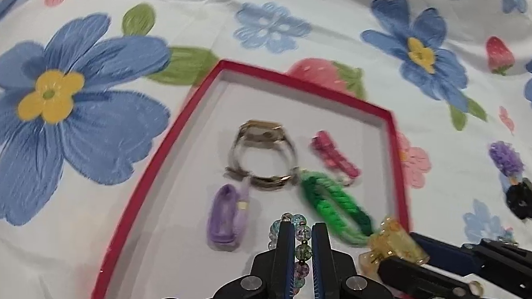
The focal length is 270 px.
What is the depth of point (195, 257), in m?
0.173
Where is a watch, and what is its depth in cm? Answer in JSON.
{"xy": [262, 154], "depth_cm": 24.8}
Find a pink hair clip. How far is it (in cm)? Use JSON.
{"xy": [334, 154], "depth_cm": 26.2}
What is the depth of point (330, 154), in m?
0.261
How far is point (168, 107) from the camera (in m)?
0.235
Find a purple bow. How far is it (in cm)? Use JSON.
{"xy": [226, 220], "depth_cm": 19.3}
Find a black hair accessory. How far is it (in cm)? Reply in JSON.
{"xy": [523, 200], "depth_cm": 34.5}
